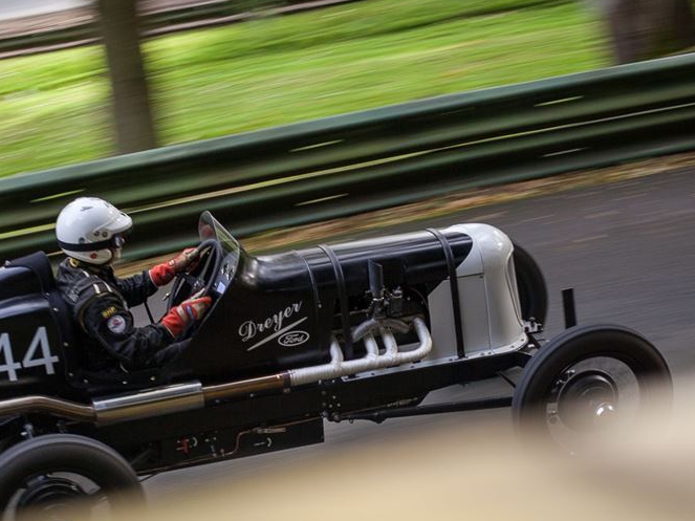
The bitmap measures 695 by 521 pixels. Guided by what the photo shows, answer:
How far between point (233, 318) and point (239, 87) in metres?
8.70

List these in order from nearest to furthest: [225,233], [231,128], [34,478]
1. [34,478]
2. [225,233]
3. [231,128]

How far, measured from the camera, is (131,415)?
17.6 feet

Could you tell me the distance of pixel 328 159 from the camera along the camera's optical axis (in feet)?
29.7

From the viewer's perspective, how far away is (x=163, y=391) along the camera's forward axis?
213 inches

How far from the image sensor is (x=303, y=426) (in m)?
5.70

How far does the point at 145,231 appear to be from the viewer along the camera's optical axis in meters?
8.76

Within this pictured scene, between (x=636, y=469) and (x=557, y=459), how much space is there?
13.4 inches

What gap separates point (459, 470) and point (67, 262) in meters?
2.01

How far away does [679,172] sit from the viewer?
9309 millimetres

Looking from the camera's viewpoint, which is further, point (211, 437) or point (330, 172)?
point (330, 172)

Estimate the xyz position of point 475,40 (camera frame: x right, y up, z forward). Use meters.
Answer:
(1.49, 2.57, 14.57)

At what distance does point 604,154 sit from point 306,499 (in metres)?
4.87

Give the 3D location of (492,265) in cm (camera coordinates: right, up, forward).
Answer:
(68, -3, 590)

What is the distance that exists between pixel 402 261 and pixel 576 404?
1032mm

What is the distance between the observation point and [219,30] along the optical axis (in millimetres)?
16219

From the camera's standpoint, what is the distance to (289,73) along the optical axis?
14.2 m

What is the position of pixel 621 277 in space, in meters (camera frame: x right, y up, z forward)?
(1.66, -0.10, 7.61)

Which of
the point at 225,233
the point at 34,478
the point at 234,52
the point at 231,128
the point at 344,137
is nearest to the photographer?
the point at 34,478

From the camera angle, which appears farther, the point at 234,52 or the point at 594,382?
the point at 234,52

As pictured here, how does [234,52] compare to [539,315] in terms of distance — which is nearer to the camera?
[539,315]

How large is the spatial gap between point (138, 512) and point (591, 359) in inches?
82.5

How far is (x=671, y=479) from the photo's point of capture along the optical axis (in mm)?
5390
